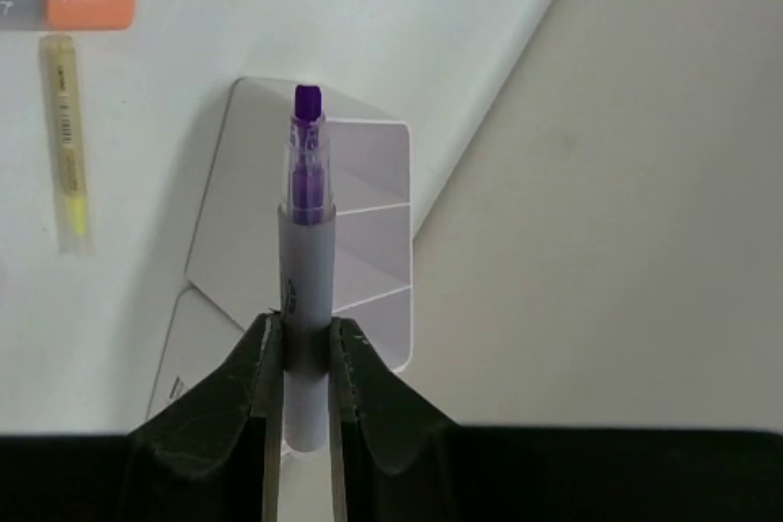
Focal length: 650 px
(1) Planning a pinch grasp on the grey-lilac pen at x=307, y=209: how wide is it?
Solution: roughly 1.0 centimetres
